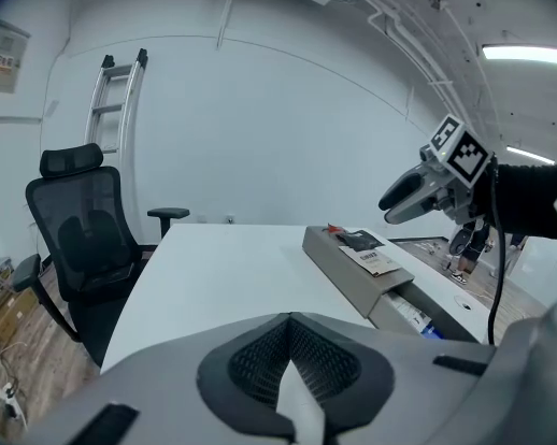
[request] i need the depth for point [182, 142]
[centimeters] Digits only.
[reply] 130.5
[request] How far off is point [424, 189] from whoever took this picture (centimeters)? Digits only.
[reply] 19.2
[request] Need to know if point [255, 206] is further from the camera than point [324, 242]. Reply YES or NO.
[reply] YES
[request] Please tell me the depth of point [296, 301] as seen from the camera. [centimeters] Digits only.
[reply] 25.6
